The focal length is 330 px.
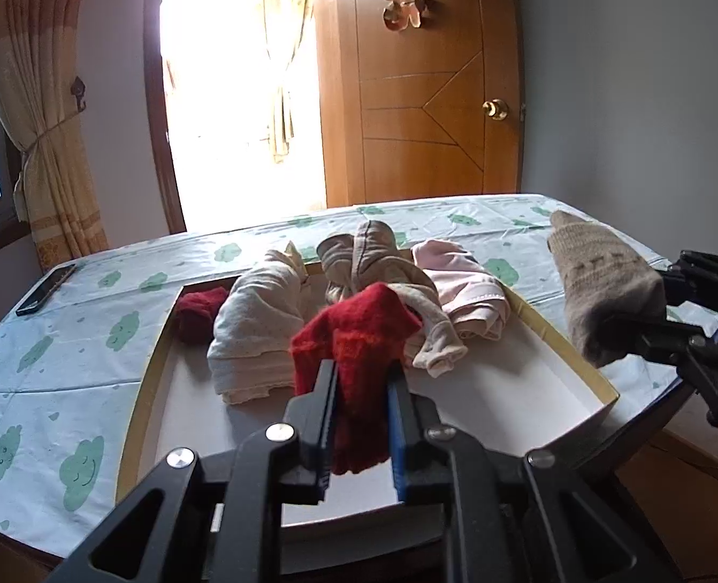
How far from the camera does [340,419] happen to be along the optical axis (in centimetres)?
10.7

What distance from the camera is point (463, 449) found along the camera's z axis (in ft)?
0.23

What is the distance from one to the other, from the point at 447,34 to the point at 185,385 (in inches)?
42.20

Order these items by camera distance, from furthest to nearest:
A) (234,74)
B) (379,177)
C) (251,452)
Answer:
1. (234,74)
2. (379,177)
3. (251,452)

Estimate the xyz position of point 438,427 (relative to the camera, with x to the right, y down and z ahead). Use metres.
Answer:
(0.021, 0.036, 0.080)

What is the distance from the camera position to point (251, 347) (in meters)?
0.20

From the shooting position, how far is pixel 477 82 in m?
0.76

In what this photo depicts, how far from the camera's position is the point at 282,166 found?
269.6cm

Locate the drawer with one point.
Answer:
(568,349)

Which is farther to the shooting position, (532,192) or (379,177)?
(379,177)

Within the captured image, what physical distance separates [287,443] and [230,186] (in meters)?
2.79

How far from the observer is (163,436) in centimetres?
17.7

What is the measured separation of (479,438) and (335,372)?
0.399 ft

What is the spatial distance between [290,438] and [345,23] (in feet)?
4.68

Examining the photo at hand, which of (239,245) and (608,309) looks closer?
(608,309)

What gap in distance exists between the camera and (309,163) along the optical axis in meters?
2.71

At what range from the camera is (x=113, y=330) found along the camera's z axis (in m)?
0.29

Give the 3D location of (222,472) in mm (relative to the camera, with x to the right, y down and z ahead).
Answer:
(-33, 44, 66)

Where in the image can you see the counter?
(50, 349)
